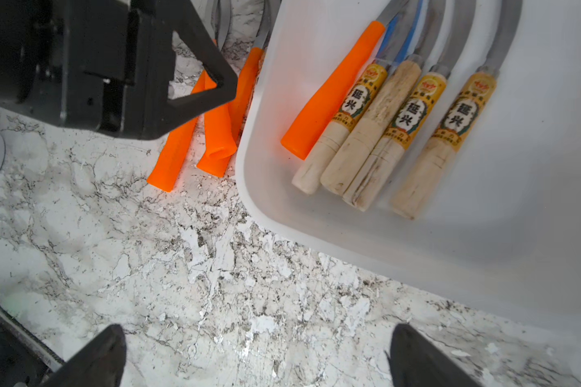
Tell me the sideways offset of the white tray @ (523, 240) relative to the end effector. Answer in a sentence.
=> Laterally, the white tray @ (523, 240) lies away from the gripper tips by 21.0 cm right.
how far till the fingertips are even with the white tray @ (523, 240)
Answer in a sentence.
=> The remaining forward travel before the fingers are even with the white tray @ (523, 240) is 11.2 cm.
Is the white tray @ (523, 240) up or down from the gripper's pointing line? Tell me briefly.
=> Shift down.
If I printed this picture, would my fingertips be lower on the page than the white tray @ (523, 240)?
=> Yes.
